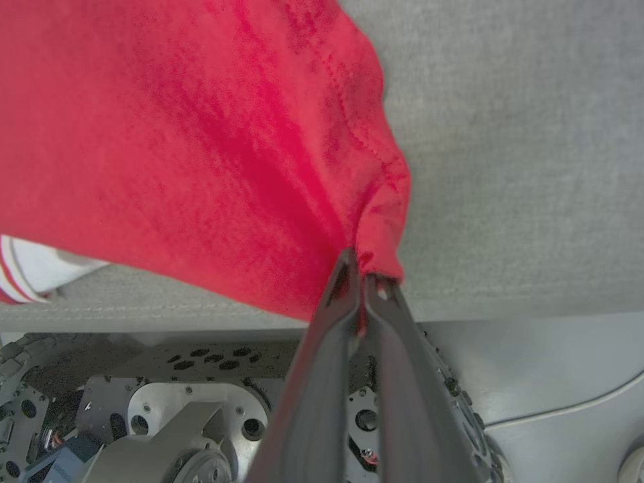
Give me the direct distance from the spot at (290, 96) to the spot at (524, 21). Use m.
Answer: 0.079 m
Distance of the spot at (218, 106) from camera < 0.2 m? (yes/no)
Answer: Yes
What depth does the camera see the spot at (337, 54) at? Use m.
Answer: 0.104 m
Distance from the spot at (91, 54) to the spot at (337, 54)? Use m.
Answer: 0.090 m
